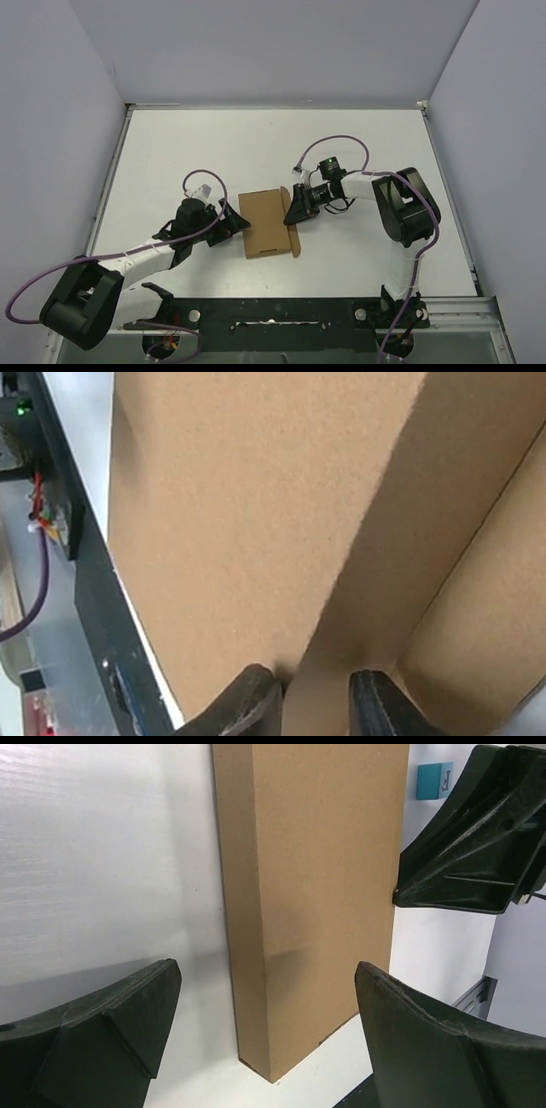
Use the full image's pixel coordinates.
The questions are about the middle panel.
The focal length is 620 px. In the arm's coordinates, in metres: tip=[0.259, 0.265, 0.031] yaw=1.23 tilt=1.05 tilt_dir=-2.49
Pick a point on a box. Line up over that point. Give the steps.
Box: pixel (301, 429)
Where the gripper would land: (317, 676)
Error right in the image ≈ 0.008 m (measured parallel to the ground, though from here the point appears left of the landing spot)
Error up in the image ≈ 0.058 m
Image right, in the arm's axes = (cos(yaw), sin(yaw)) = (cos(1.23), sin(1.23)) = (0.334, 0.942)
Image up, in the arm's axes = (-sin(yaw), cos(yaw)) = (-0.942, 0.334)
Move = error right × image right + error up × image up = 0.008 × (0.334, 0.942) + 0.058 × (-0.942, 0.334) = (-0.052, 0.027) m
Goal = tip + move = (0.259, 0.265) + (-0.052, 0.027) = (0.207, 0.292) m
Length of the move = √((-0.052)² + 0.027²) = 0.059 m
Lined up already (within 0.02 m)? 0.059 ≥ 0.02, so no
